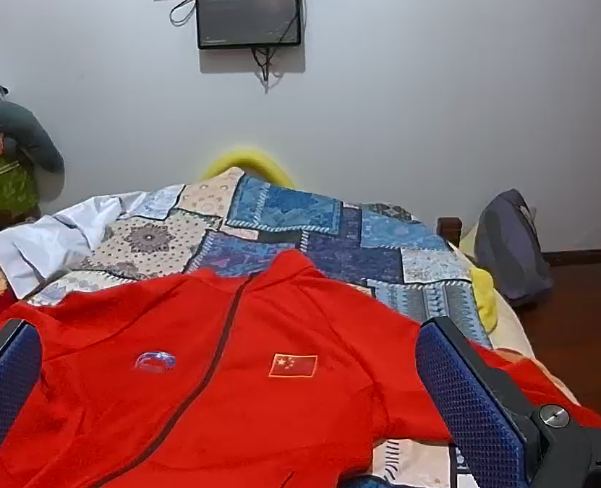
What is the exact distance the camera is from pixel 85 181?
6.131 ft

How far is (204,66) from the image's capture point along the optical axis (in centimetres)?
166.6

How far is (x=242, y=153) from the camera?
1808 millimetres

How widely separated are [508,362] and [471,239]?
136.2 centimetres

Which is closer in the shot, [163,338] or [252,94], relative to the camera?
[163,338]

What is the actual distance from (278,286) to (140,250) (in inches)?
14.02

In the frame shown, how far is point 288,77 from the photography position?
1678 mm

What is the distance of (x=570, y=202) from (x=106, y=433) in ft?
6.93

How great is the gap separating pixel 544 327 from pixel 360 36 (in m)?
1.36

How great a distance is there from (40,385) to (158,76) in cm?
149.3

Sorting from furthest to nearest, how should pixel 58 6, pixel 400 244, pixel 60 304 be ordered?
pixel 58 6 > pixel 400 244 > pixel 60 304

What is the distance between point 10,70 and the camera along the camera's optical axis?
1.65 meters

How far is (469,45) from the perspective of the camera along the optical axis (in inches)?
62.96

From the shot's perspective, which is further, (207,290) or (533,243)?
(533,243)

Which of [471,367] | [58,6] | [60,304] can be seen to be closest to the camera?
[471,367]

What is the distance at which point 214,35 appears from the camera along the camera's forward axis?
154.2cm

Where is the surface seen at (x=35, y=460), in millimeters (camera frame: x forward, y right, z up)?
(409, -294, -268)

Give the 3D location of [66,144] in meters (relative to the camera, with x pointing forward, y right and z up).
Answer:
(1.798, -1.065, 0.445)

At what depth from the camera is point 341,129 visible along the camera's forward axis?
1761mm

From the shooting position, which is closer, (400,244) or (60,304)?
(60,304)

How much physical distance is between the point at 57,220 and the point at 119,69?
0.94 m

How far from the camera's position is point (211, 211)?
102.8 centimetres

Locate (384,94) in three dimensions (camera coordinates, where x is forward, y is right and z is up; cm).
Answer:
(169.6, 35.1, 58.7)
